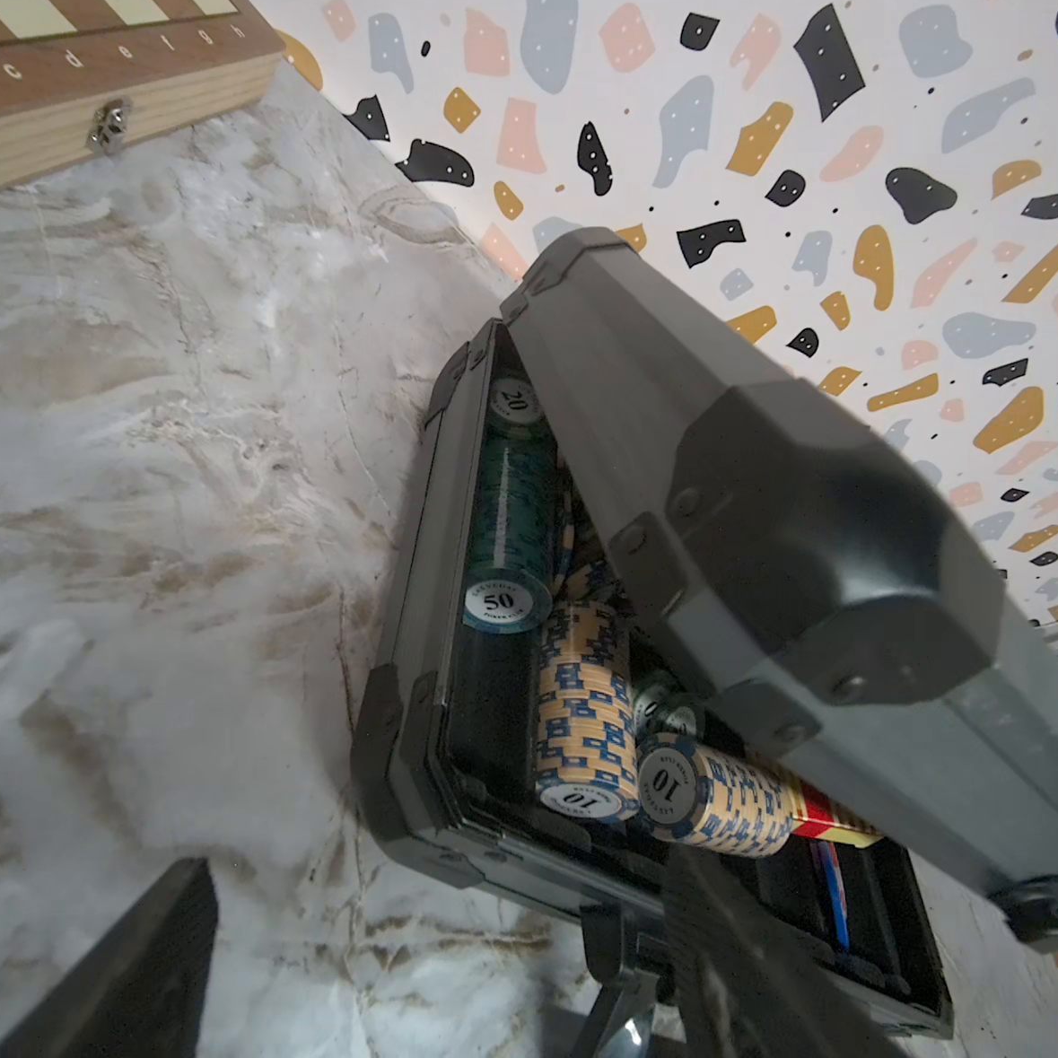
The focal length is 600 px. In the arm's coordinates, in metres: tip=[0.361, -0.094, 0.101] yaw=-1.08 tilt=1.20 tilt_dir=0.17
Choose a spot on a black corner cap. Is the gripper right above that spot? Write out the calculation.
Black corner cap: at (839, 558)
Going straight down, the gripper lands at: (217, 927)
Gap right in the picture ≈ 0.041 m
Gap up in the picture ≈ 0.045 m
Picture right, in the arm's axes = (cos(yaw), sin(yaw)) = (cos(-1.08), sin(-1.08)) = (0.471, -0.882)
Picture up, in the arm's axes = (-sin(yaw), cos(yaw)) = (0.882, 0.471)
Move = gap right × picture right + gap up × picture up = 0.041 × (0.471, -0.882) + 0.045 × (0.882, 0.471) = (0.059, -0.015) m
New position = tip + move = (0.361, -0.094) + (0.059, -0.015) = (0.420, -0.109) m
Distance to move = √(0.059² + (-0.015)²) = 0.061 m
Lined up (within 0.02 m)? 0.061 ≥ 0.02, so no
